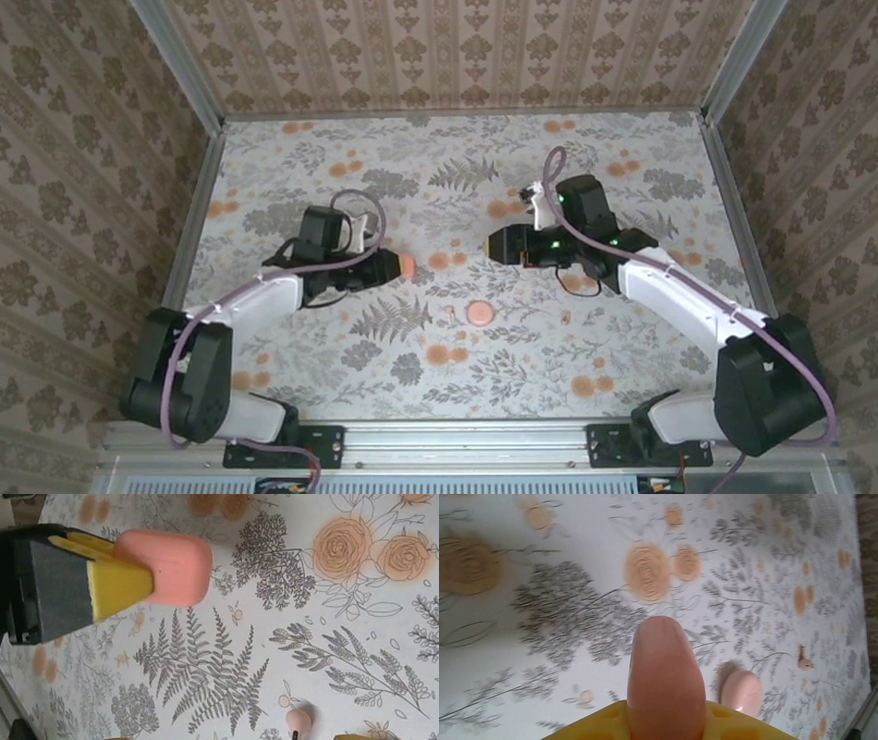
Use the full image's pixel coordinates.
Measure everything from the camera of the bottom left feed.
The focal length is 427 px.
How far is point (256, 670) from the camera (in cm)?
29.6
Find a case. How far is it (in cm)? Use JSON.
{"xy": [168, 567], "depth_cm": 25.1}
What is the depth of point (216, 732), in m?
0.311
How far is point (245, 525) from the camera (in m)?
0.327
